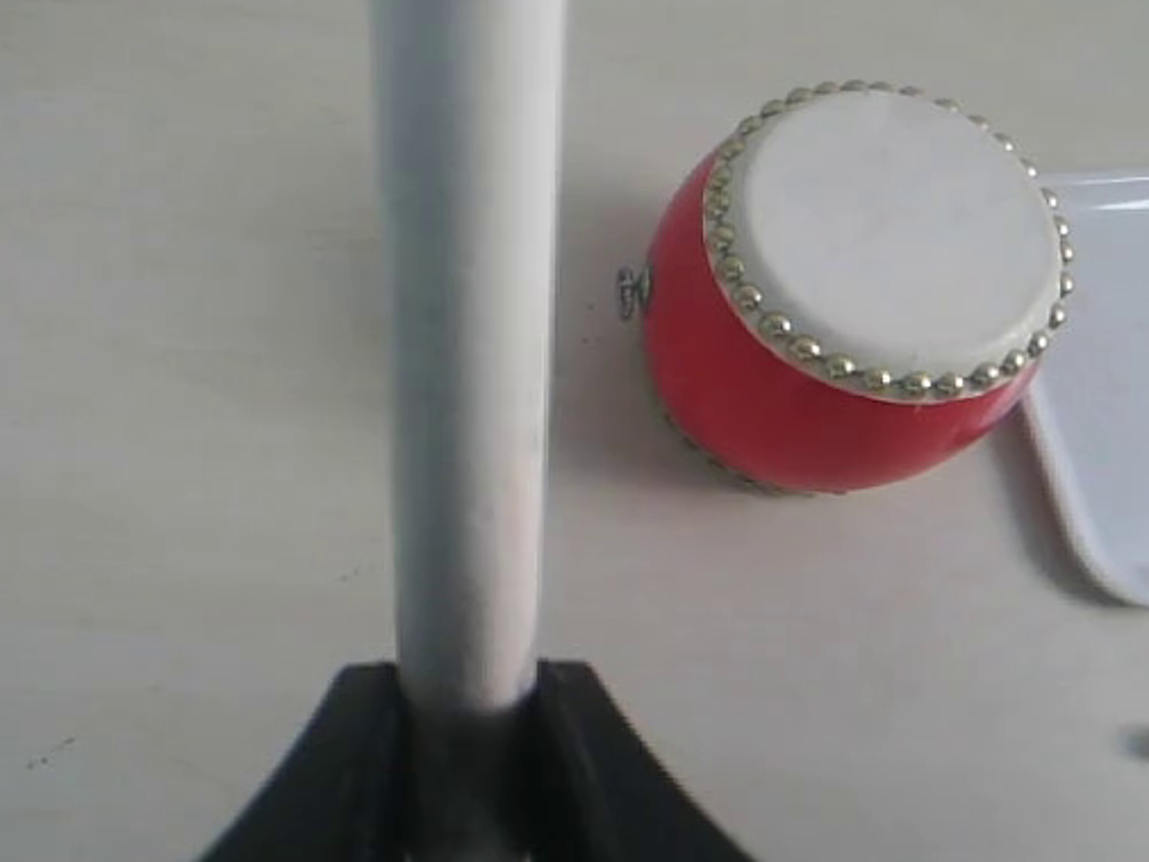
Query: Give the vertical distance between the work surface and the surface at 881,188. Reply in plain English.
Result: Relative to the work surface, the height of the surface at 881,188 is 10.7cm.
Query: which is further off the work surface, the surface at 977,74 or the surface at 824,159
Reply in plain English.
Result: Of the surface at 977,74 and the surface at 824,159, the surface at 824,159 is higher.
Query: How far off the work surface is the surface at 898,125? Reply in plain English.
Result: Relative to the work surface, the height of the surface at 898,125 is 10.7cm.
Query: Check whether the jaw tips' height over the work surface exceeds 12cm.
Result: Yes.
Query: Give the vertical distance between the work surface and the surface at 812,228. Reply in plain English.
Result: Measured up from the work surface, the surface at 812,228 is at 10.7cm.
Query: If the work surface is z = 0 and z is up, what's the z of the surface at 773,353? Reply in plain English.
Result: The surface at 773,353 is 9.5cm above the work surface.
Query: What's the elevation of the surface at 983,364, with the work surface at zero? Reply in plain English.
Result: Measured up from the work surface, the surface at 983,364 is at 10.3cm.
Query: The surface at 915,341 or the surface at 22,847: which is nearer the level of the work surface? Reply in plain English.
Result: Of the surface at 915,341 and the surface at 22,847, the surface at 22,847 is lower.
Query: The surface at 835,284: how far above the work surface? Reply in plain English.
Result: Measured up from the work surface, the surface at 835,284 is at 10.7cm.
